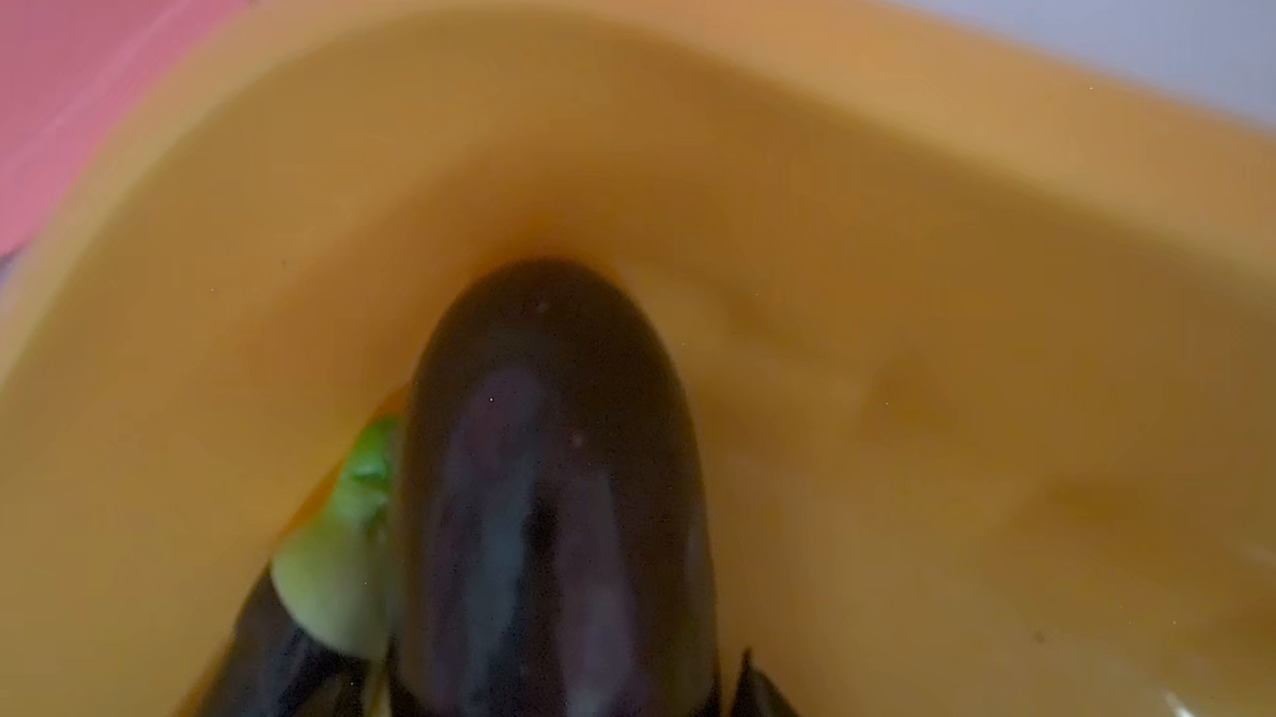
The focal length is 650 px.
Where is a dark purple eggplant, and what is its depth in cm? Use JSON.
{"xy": [552, 661], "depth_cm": 6.9}
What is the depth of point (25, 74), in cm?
17.6
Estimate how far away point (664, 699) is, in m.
0.071
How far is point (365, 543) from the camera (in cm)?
10.1
